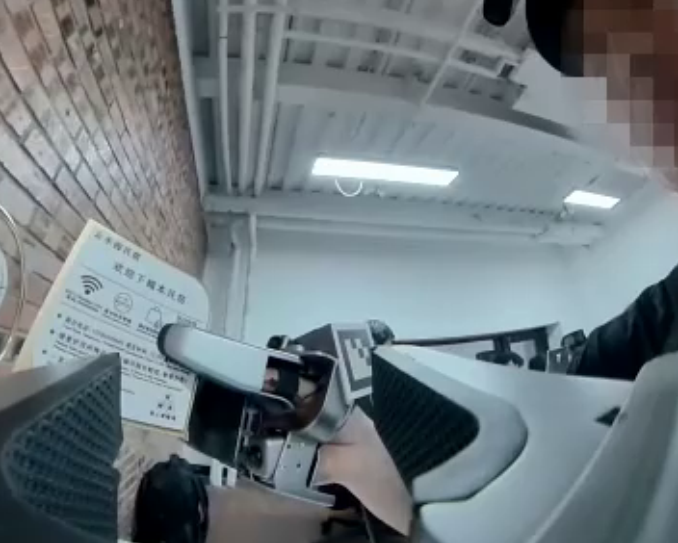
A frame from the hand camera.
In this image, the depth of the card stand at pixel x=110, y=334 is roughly 6.1 inches.
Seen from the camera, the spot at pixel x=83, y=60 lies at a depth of 14.5 inches.
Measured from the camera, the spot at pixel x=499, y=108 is 91.9 inches away.
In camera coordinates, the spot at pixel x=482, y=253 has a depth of 166.7 inches.
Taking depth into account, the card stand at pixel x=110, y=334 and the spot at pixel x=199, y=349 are 2.4 inches apart.
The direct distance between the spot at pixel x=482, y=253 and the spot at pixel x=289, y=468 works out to 178.9 inches.
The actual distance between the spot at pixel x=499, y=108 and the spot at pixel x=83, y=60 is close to 118.0 inches.
